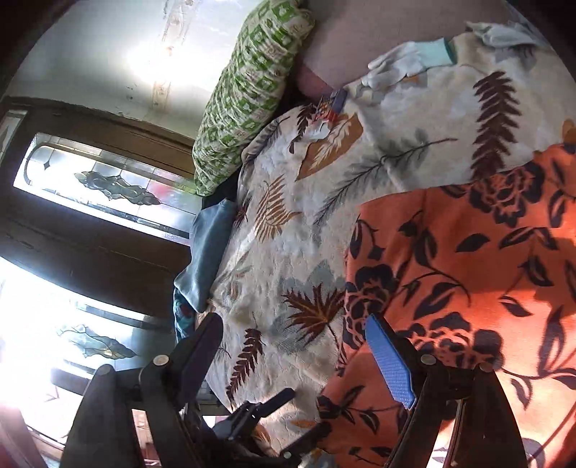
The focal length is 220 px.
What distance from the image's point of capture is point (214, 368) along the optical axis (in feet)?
1.480

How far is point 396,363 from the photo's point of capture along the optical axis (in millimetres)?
75

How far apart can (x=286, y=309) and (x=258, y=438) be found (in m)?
0.238

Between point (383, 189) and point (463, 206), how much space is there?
11.9 centimetres

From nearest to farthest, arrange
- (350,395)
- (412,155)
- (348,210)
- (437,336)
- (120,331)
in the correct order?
(437,336), (350,395), (412,155), (348,210), (120,331)

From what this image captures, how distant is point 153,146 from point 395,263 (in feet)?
4.229

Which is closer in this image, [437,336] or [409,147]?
[437,336]

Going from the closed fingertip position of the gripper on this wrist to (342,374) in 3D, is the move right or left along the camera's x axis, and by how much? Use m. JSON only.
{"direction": "right", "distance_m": 0.039}

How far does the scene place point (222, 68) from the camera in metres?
0.636

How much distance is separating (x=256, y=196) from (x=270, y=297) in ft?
0.890

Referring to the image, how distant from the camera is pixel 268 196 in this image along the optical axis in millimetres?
466

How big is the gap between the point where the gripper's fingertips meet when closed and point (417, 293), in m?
0.085

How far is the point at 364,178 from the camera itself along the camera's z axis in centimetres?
26.0

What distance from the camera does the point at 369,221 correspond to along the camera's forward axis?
0.564ft

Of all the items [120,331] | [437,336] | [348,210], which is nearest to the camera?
[437,336]

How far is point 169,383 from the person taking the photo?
0.202 feet

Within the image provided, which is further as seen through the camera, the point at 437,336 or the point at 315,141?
the point at 315,141

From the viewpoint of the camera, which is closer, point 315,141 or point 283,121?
point 315,141

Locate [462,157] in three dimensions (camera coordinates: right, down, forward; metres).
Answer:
(0.168, -0.094, 0.154)

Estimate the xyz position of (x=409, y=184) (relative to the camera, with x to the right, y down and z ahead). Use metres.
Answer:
(0.122, -0.072, 0.199)

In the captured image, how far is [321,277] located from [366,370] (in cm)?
14.9

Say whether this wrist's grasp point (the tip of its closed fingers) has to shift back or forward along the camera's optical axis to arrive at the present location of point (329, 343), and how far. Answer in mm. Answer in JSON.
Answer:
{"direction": "forward", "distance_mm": 103}

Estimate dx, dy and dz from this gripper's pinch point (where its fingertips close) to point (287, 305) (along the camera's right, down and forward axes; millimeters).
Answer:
(-8, 38, 186)

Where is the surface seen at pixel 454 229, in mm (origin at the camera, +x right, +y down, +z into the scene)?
(112, -17, 122)

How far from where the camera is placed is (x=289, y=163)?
432 mm

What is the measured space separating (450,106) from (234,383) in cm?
54.5

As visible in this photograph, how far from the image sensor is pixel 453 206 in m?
0.125
